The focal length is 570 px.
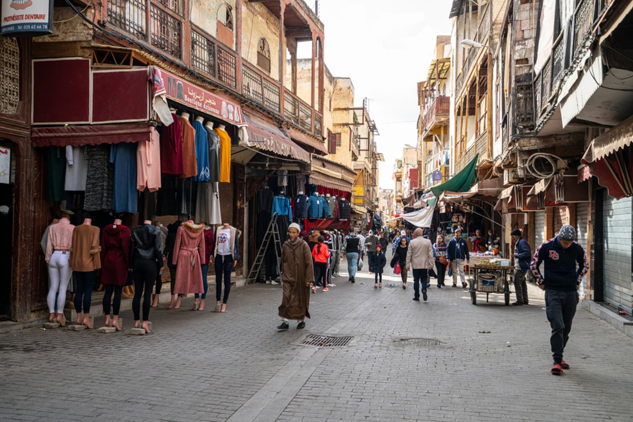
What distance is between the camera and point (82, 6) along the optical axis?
29.1 ft

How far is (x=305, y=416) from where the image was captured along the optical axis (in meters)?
5.05

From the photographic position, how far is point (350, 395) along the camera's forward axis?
5727mm

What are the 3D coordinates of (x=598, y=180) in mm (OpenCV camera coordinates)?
(4541, -488, 9133)

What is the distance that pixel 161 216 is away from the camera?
12781mm

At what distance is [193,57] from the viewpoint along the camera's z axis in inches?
472

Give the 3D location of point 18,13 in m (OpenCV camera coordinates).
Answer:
(-4.18, -2.77, 7.98)

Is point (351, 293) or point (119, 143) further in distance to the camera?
point (351, 293)

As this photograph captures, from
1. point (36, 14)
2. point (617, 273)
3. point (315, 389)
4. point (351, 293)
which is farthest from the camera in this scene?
point (351, 293)

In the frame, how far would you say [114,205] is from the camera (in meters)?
9.10

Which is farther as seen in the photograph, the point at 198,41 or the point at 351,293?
the point at 351,293

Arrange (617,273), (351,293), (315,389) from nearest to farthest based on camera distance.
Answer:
(315,389) → (617,273) → (351,293)

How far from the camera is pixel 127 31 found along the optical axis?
974cm

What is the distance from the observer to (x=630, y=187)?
28.2ft

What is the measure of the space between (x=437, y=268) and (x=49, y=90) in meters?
12.5

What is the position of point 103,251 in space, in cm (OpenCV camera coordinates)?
(-333, 64, 889)

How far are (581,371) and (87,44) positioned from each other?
337 inches

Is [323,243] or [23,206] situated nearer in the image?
[23,206]

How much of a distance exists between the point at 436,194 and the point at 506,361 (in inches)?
578

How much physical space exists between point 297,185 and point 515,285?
7.91m

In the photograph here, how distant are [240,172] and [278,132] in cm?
183

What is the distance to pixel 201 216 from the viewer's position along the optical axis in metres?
12.0

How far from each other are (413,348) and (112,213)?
19.2ft
